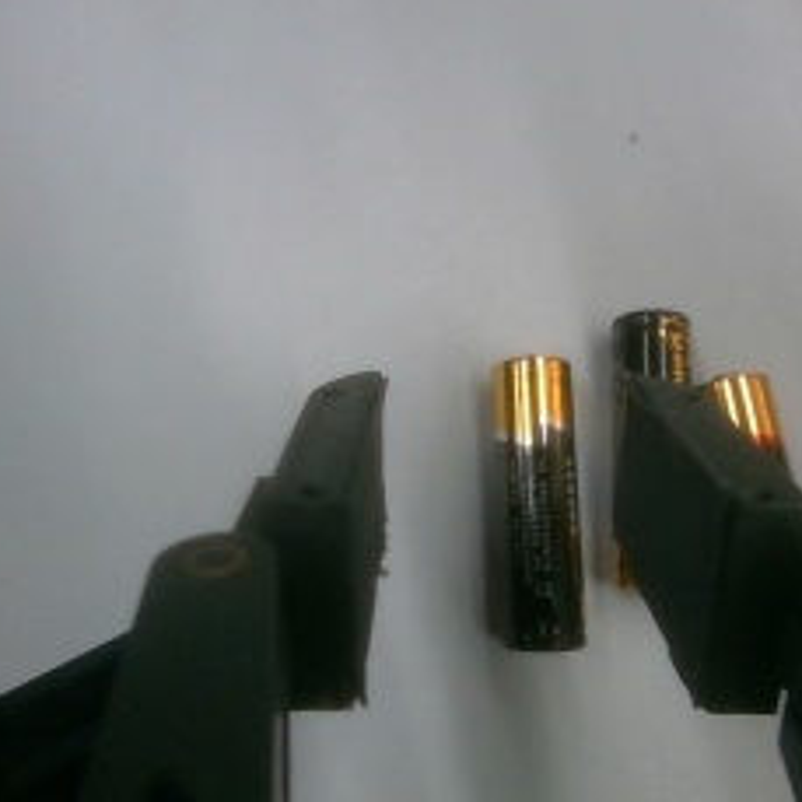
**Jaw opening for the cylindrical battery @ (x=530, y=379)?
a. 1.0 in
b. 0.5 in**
b

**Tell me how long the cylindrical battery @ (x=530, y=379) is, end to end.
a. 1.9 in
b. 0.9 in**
a

